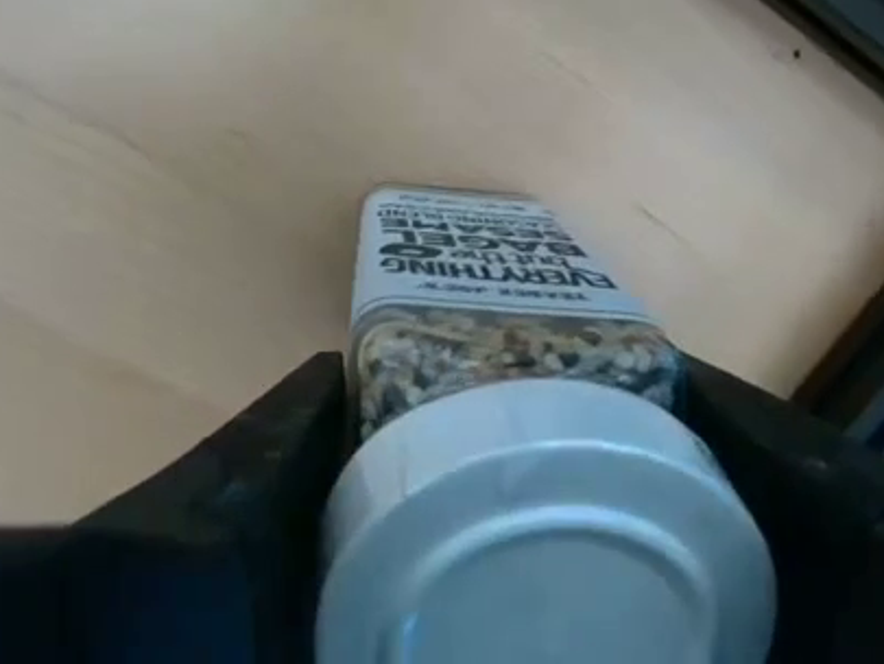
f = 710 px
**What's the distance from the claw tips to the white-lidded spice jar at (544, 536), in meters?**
0.048 meters

